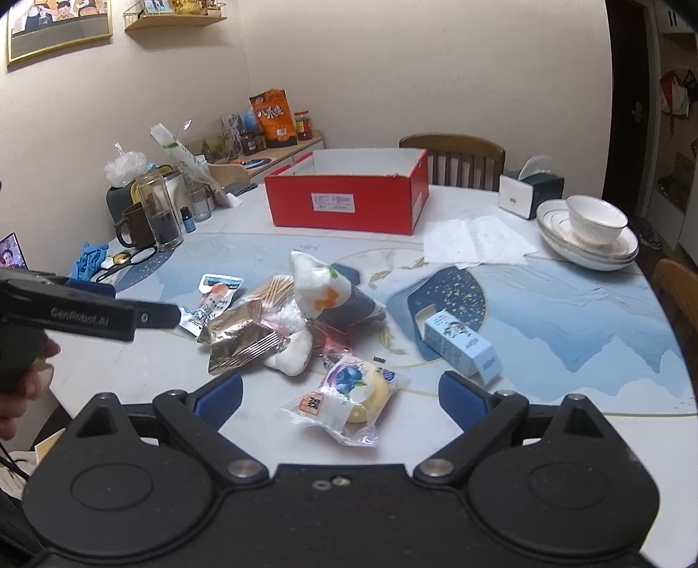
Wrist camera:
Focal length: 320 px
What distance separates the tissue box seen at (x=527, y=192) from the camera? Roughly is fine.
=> 53 cm
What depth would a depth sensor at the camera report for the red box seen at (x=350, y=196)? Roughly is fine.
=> 54 cm
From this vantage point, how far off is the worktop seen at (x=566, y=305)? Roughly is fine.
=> 36 cm
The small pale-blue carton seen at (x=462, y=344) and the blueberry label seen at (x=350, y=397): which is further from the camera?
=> the small pale-blue carton
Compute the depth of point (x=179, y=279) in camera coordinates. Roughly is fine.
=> 53 cm
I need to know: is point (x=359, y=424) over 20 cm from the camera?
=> yep
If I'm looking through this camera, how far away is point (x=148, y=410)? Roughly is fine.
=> 8 cm
